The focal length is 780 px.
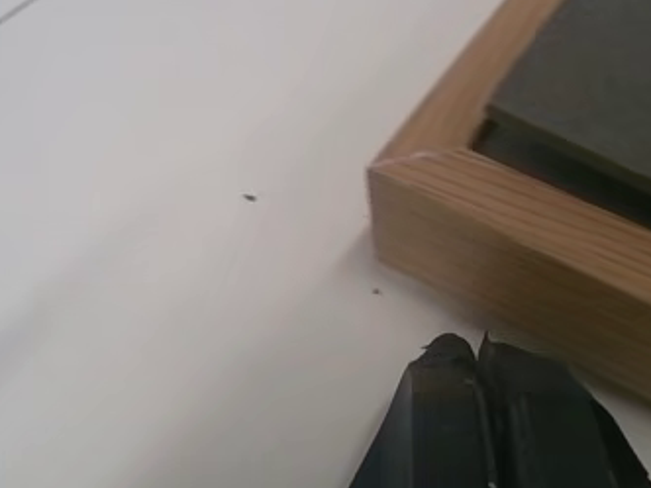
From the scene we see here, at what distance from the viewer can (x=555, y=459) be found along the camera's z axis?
63mm

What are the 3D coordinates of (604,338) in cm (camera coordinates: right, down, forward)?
(3.4, 1.1, 9.0)

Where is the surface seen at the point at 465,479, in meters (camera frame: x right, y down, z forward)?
(0.012, 0.020, 0.062)

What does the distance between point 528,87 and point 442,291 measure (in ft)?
0.097

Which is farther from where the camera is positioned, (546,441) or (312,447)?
(312,447)

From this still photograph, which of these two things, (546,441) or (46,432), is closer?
(546,441)

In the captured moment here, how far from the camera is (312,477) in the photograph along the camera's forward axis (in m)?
0.097

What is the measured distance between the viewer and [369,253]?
11.6 cm

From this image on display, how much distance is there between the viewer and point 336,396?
0.103 metres

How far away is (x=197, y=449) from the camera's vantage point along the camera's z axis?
102 millimetres

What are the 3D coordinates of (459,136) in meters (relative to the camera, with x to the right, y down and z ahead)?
(0.017, -0.014, 0.100)

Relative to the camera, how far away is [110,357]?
0.112 metres

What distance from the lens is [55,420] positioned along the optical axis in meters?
0.107

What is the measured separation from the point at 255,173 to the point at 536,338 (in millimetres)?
55

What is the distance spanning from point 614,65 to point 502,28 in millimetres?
19

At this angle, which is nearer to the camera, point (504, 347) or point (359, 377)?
point (504, 347)

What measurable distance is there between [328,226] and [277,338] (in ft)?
0.067

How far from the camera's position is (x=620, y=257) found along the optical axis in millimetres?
87

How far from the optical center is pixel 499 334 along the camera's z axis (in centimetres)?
10.1

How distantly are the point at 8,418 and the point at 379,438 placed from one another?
5.9cm

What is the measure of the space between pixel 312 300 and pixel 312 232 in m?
0.013
